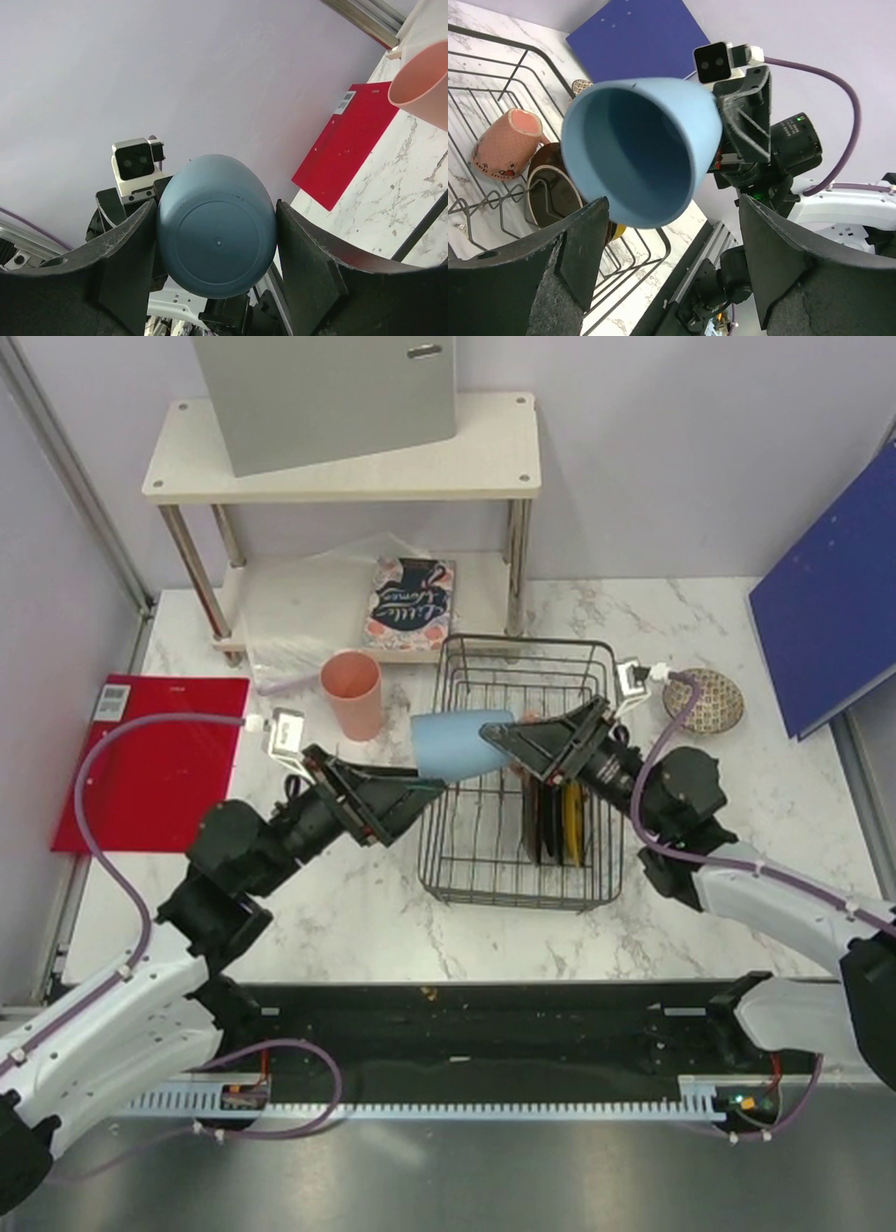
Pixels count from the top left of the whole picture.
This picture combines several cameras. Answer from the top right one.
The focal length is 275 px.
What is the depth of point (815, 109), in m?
0.71
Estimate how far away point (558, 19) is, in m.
0.75
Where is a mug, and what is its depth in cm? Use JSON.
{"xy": [507, 144], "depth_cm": 33.8}
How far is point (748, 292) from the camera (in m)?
0.49
